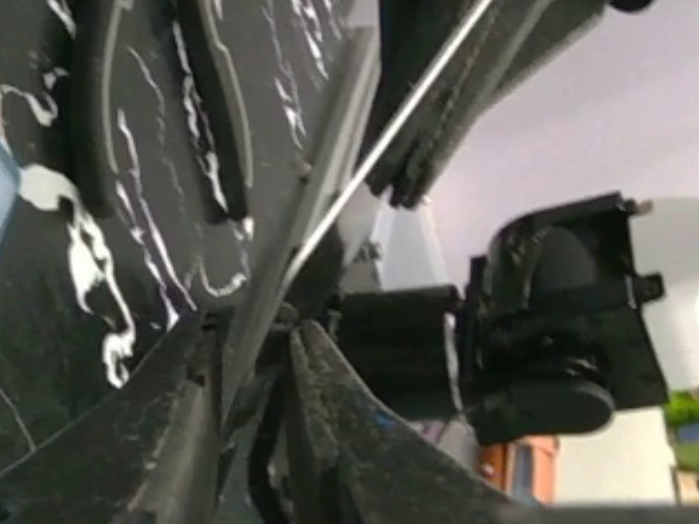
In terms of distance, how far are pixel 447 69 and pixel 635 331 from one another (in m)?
0.248

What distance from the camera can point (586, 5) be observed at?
199mm

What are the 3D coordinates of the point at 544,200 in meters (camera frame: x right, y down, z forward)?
(0.143, -0.046, 0.725)

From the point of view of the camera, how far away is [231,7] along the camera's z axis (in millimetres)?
394

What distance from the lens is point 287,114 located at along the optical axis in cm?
44.9

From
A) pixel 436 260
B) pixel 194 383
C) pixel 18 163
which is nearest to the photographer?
pixel 194 383

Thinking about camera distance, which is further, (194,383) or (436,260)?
(436,260)

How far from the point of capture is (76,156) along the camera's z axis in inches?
10.26

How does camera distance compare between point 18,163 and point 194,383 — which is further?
point 18,163

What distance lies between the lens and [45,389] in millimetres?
238

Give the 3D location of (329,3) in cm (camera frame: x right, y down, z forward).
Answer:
(-1.2, -14.8, 54.3)

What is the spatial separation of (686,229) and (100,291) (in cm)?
23.2

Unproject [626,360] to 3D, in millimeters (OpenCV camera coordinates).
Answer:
(107, 38, 385)

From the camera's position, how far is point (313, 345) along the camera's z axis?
5.00 inches

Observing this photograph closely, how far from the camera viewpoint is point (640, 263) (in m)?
0.384

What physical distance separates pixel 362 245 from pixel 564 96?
23.0cm

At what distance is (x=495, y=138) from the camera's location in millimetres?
697

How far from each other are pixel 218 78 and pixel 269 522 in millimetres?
170

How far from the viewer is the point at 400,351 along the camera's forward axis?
42.1 cm

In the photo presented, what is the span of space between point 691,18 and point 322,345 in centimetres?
56.7

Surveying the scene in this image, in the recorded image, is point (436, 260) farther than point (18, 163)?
Yes

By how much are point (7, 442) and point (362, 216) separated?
0.334 m

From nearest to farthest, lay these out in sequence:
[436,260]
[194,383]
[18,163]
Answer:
1. [194,383]
2. [18,163]
3. [436,260]
